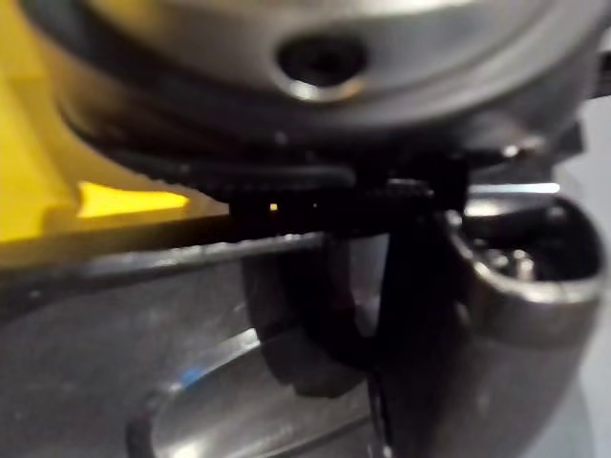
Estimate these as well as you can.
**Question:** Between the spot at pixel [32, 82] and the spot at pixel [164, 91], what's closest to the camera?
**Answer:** It looks like the spot at pixel [164, 91] is nearer.

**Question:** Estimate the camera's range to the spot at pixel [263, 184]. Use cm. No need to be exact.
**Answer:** It's about 6 cm away.

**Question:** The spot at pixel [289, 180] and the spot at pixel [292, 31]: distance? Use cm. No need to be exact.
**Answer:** Best guess: 3 cm.

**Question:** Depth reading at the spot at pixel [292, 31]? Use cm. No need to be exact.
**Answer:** It's roughly 4 cm from the lens.

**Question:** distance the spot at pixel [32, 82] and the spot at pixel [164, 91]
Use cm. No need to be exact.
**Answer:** They're about 6 cm apart.

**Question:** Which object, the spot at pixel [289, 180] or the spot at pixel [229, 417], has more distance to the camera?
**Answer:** I'd go with the spot at pixel [229, 417].

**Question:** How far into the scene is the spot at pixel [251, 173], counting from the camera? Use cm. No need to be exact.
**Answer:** 6 cm.

